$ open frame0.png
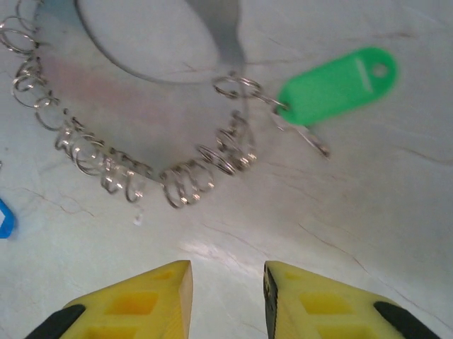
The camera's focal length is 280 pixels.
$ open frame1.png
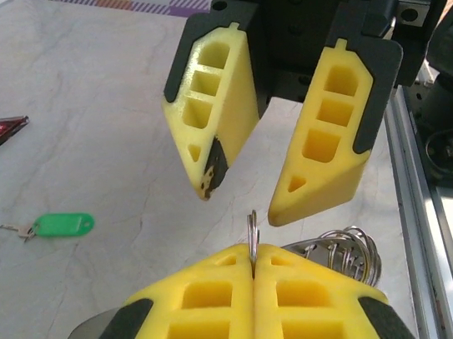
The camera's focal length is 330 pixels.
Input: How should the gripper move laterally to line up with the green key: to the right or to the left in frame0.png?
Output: right
